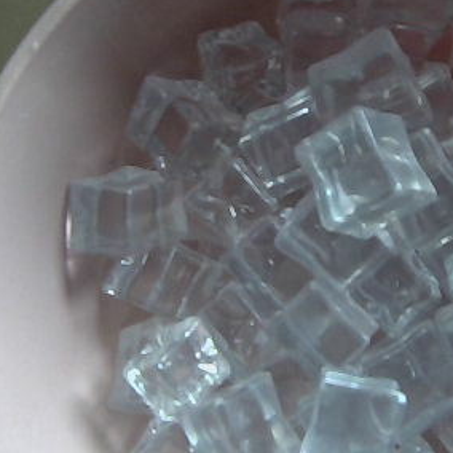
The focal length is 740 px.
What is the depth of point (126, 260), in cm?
20.2
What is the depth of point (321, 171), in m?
0.175
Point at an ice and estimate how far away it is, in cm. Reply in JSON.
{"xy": [359, 160], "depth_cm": 17.1}
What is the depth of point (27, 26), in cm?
25.2
